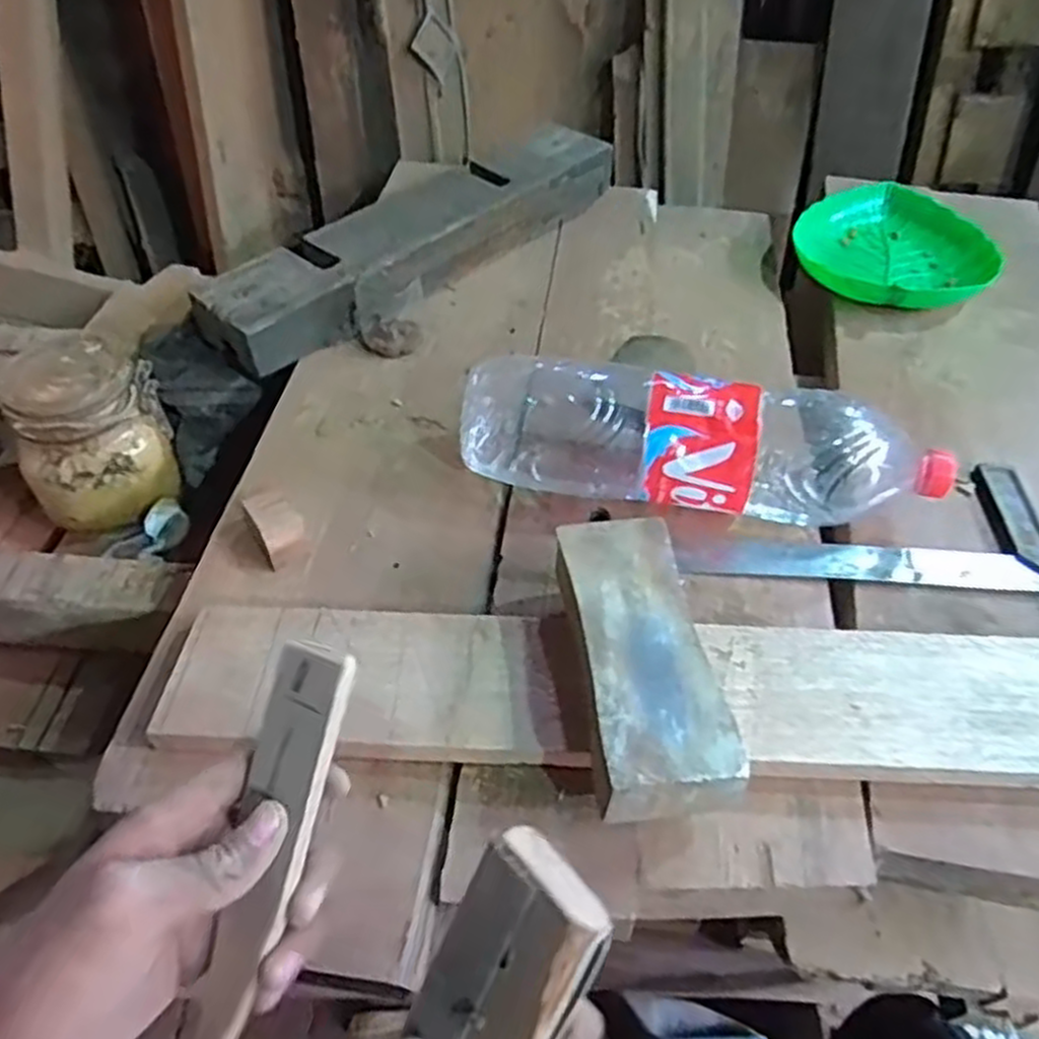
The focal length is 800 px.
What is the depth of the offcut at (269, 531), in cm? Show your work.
Endpoints: (253, 494), (288, 561)
True span: about 5.0 cm
Span in the image = sqrt((288 - 253)^2 + (561 - 494)^2) = 76 px
Depth = focal length * true span / span in the image = 800 * 5.0 / 76 = 52.6 cm
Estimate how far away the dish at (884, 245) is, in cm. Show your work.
Endpoints: (792, 228), (1003, 269)
True span: about 20.7 cm
Span in the image = sqrt((1003 - 792)^2 + (269 - 228)^2) = 215 px
Depth = focal length * true span / span in the image = 800 * 20.7 / 215 = 77.0 cm
